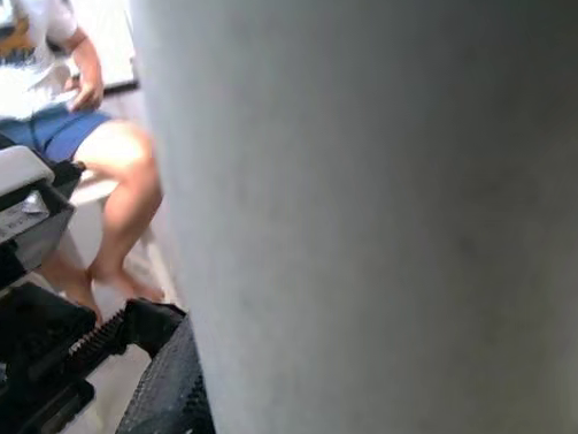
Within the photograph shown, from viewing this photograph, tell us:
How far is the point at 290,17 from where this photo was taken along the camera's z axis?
47mm

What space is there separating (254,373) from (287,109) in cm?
3.5

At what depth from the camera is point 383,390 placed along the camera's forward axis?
0.192 feet

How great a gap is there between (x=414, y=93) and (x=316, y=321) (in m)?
0.029

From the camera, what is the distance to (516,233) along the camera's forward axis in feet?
0.164

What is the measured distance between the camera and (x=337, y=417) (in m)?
0.061

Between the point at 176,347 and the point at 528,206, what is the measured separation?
57 millimetres

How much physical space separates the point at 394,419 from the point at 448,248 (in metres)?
0.025

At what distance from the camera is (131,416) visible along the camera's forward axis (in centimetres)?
6.7

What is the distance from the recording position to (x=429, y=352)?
5.6 centimetres

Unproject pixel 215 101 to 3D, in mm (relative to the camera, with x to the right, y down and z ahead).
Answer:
(-8, -13, 53)

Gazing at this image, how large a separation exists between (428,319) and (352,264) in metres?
0.011

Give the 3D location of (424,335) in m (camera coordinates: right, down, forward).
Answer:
(0.016, 0.014, 0.055)

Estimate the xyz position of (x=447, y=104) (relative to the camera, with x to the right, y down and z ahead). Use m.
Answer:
(0.016, -0.012, 0.046)

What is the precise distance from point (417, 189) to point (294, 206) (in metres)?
0.014

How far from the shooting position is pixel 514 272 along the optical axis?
0.169 ft

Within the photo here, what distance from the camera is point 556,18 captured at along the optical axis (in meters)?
0.044

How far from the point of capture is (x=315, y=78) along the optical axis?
0.048 metres
